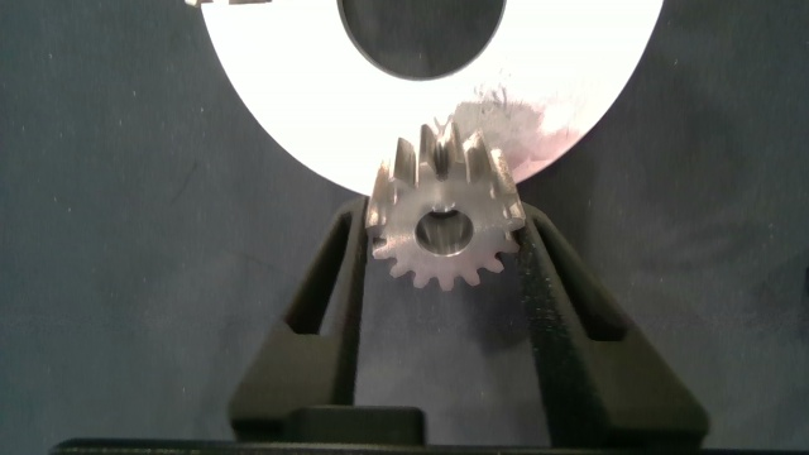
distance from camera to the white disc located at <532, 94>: 5.2 inches.
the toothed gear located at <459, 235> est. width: 1.5 inches.
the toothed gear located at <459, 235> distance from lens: 4.6 inches.
